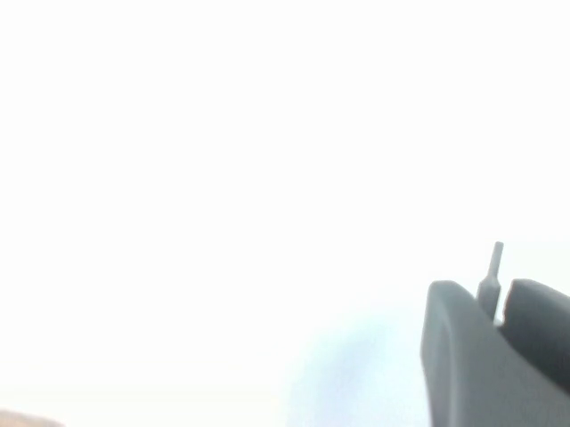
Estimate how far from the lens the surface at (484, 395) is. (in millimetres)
72 millimetres

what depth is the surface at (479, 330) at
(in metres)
0.092 metres

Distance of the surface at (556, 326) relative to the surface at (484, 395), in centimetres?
3.6 centimetres

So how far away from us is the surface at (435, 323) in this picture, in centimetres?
10.7 centimetres

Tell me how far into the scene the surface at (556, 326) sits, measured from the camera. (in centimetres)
9.9 centimetres

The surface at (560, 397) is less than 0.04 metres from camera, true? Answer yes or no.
no

